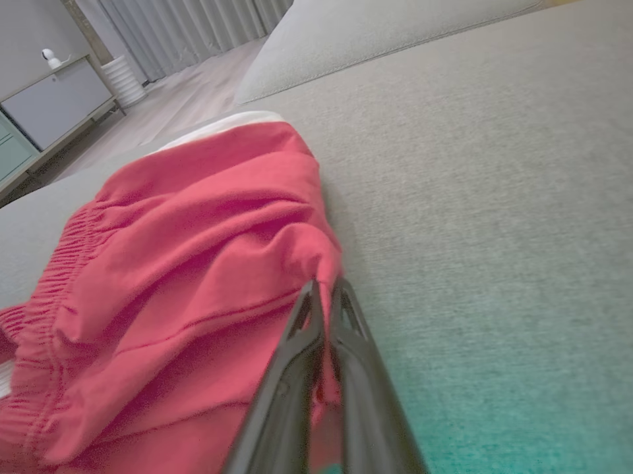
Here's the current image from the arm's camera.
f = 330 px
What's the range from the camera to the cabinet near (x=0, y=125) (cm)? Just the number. 183
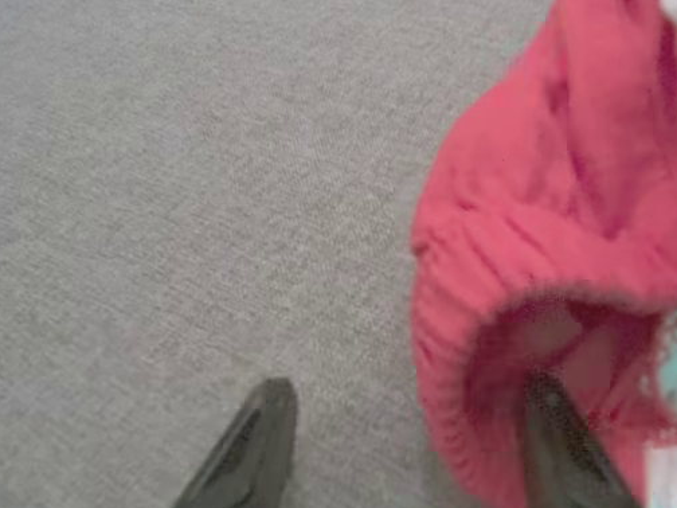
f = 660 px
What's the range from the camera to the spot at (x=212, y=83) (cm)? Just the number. 20
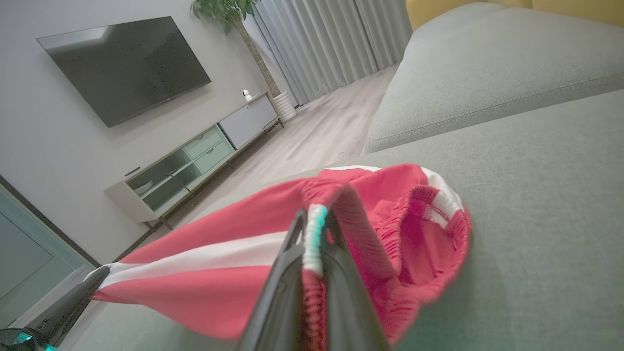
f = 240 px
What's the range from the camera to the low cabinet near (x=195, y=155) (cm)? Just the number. 211
